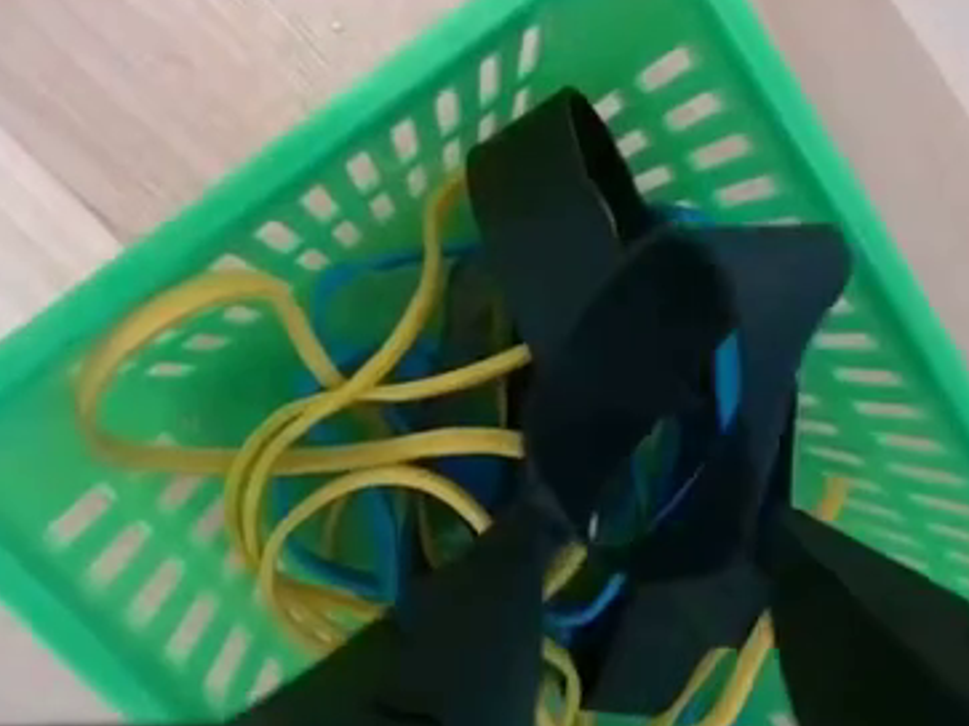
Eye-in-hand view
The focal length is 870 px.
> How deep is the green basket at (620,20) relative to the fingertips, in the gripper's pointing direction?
About 3 cm
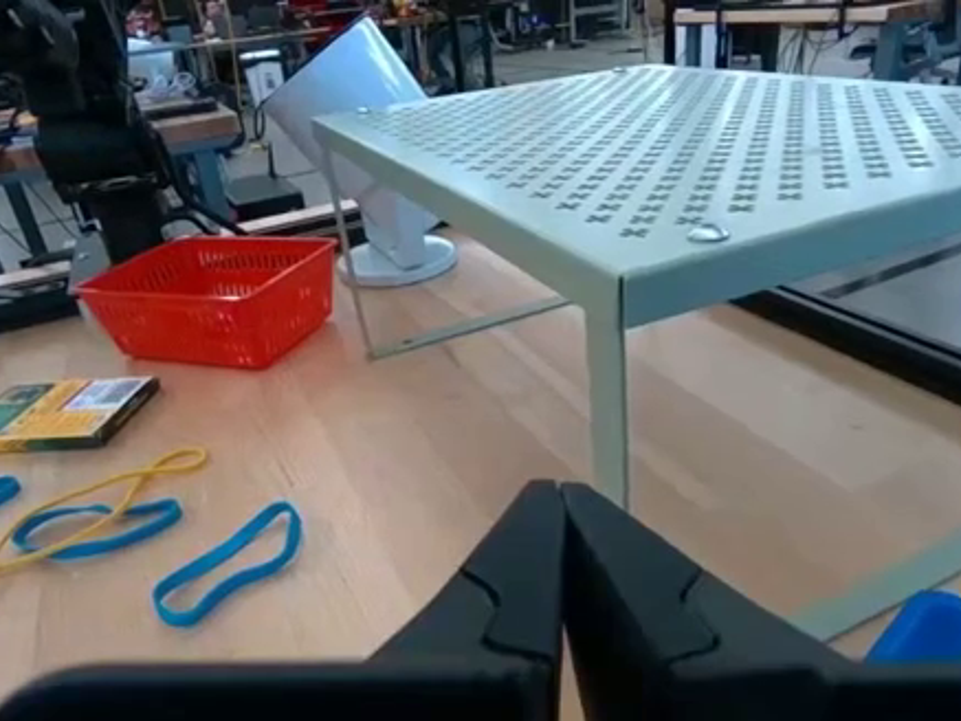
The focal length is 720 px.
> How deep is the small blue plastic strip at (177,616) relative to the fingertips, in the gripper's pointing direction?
About 13 cm
